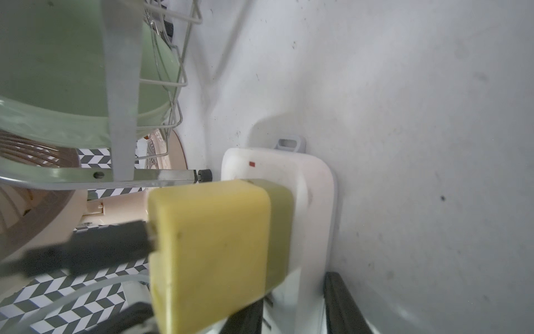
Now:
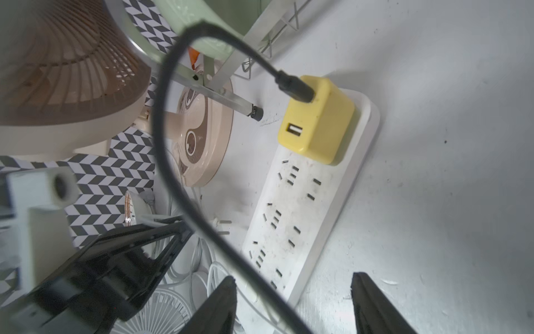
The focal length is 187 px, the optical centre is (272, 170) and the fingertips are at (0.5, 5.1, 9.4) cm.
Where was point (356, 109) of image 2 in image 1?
[282, 191]
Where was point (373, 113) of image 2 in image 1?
[314, 180]
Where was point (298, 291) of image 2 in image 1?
out of view
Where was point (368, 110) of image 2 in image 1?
[302, 183]
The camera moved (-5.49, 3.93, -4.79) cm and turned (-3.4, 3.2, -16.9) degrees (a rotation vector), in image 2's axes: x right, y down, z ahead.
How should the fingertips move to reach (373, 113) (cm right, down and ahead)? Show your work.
Match in image 1: (314, 180)
Lens distortion: small
Without the rotation = (314, 180) rotated by (3.4, -3.2, 16.9) degrees = (300, 179)
Parallax in x = 300 − 373 = -73 px
Pixels from centre = 300 − 272 = 28 px
Depth = (focal length × move right − pixels from centre × move ahead) / parallax = (187 × (-5.49) − 28 × (-4.79)) / (-73) = (-1026.63 − (-134.12)) / (-73) = -892.51 / (-73) = 12.2 cm
Right of the camera ≈ 6.5 cm
Down from the camera ≈ -3.5 cm
Offset = (right, down, depth) − fingertips = (6.5, -3.5, 12.2) − (0.5, 5.1, 9.4) = (6.0, -8.6, 2.8) cm
Would closing now pinch that exact spot? no
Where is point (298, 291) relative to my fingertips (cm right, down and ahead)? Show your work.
Match in image 1: out of view, so can't triangulate
Estimated depth ≈ 15.6 cm
Right of the camera ≈ 2.1 cm
Down from the camera ≈ 9.4 cm
Offset = (right, down, depth) − fingertips = (2.1, 9.4, 15.6) − (0.5, 5.1, 9.4) = (1.6, 4.3, 6.2) cm
Would closing now pinch that exact spot? no
